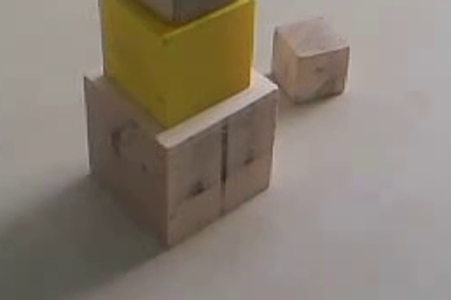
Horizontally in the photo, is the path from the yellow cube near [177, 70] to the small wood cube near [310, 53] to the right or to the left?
Right.
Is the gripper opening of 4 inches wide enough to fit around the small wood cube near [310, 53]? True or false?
True.
